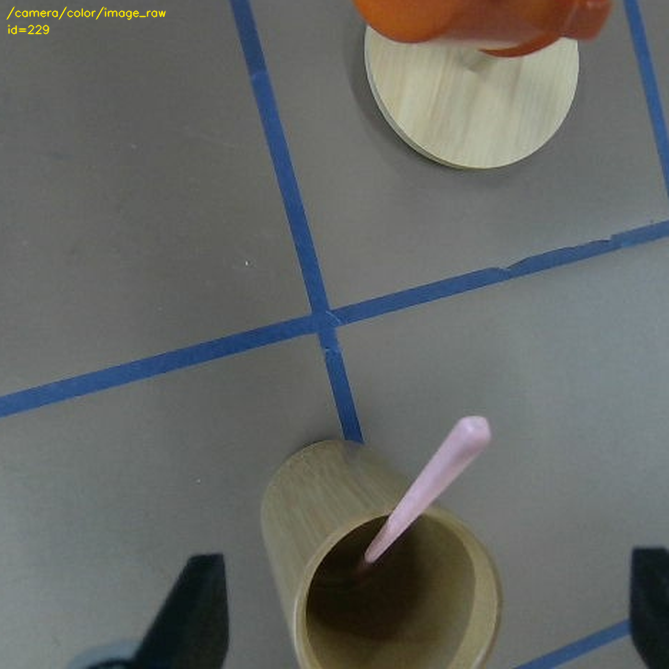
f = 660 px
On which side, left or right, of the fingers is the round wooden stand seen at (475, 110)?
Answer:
Right.
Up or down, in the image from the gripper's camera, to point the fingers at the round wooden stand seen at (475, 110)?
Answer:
Up.
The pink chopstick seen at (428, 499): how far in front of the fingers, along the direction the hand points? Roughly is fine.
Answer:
2 inches.
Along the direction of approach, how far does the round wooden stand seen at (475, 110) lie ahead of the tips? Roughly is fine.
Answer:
9 inches.
